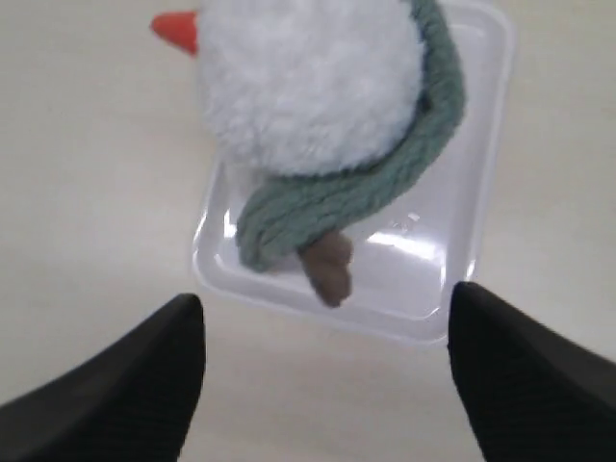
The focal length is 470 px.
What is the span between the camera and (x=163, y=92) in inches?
14.68

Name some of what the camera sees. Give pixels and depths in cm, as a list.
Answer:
- green scarf [366, 188]: 20.2 cm
- plush snowman [308, 88]: 17.6 cm

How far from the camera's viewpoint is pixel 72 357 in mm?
344

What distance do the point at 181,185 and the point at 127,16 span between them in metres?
0.148

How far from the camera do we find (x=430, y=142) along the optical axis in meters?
0.197

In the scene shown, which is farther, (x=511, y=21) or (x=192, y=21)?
(x=511, y=21)

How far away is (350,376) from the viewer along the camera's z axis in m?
0.329

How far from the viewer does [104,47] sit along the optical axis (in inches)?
15.07

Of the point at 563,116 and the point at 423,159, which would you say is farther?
the point at 563,116

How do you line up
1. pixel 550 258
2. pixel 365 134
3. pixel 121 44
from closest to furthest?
1. pixel 365 134
2. pixel 550 258
3. pixel 121 44

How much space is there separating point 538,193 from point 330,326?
17.6cm

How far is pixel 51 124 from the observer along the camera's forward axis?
375 millimetres

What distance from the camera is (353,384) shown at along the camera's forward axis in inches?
12.91

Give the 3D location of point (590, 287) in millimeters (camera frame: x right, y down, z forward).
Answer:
(194, 52, 328)

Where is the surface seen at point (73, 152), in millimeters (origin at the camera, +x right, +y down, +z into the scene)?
(-180, -46, 370)

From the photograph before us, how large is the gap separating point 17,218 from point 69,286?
68mm

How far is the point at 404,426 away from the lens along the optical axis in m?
0.321

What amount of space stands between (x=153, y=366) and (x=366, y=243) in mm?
264
